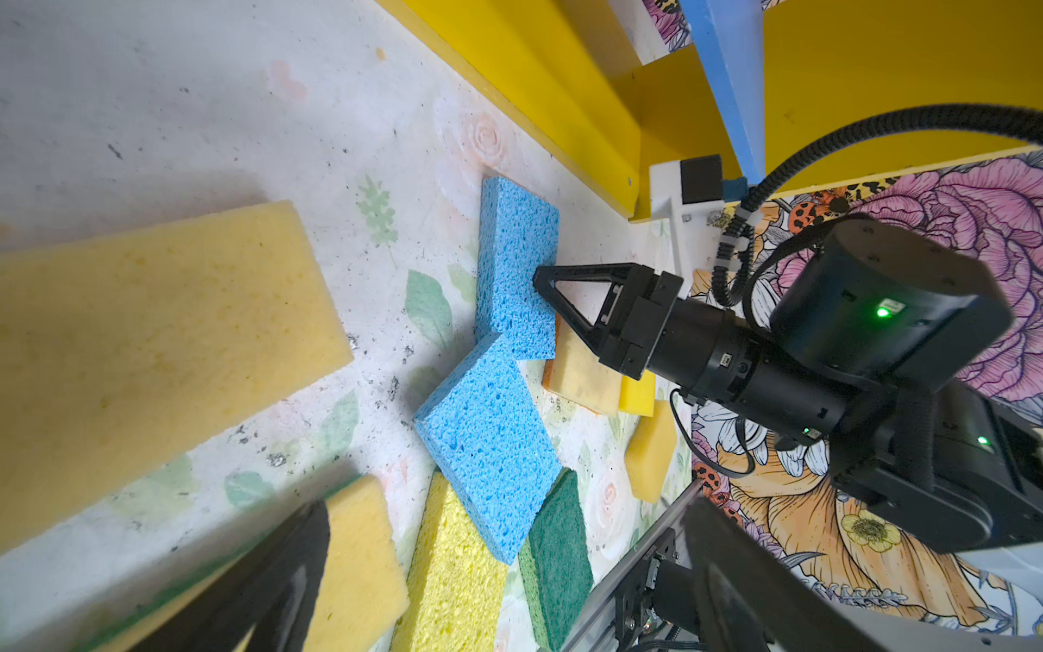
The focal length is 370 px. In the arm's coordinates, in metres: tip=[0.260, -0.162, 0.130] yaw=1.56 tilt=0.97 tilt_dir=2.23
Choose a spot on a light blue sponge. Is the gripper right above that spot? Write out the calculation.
Light blue sponge: pixel (479, 424)
Spot straight below the gripper: (310, 443)
Offset right in the image: about 0.084 m
Offset up in the image: about -0.001 m
Image right, in the arm's axes = (cos(yaw), sin(yaw)) = (cos(1.56), sin(1.56)) = (0.011, 1.000)
Image up, in the arm's axes = (-sin(yaw), cos(yaw)) = (-1.000, 0.011)
Move = offset right * image right + offset up * image up = 0.084 * (0.011, 1.000) + (-0.001) * (-1.000, 0.011) = (0.002, 0.084) m
New position = tip + move = (0.260, -0.162) + (0.002, 0.084) = (0.262, -0.078) m
Length of the move = sqrt(0.002^2 + 0.084^2) = 0.084 m
Lined up (within 0.02 m)? 0.084 >= 0.02, so no
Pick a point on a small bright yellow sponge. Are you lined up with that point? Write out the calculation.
Small bright yellow sponge: pixel (649, 451)
Spot straight below the gripper: (310, 443)
Offset right in the image: about 0.392 m
Offset up in the image: about -0.083 m
Image right, in the arm's axes = (cos(yaw), sin(yaw)) = (cos(1.56), sin(1.56)) = (0.011, 1.000)
Image up, in the arm's axes = (-sin(yaw), cos(yaw)) = (-1.000, 0.011)
Move = offset right * image right + offset up * image up = 0.392 * (0.011, 1.000) + (-0.083) * (-1.000, 0.011) = (0.087, 0.391) m
New position = tip + move = (0.260, -0.162) + (0.087, 0.391) = (0.347, 0.229) m
Length of the move = sqrt(0.087^2 + 0.391^2) = 0.401 m
Lined up (within 0.02 m)? 0.401 >= 0.02, so no
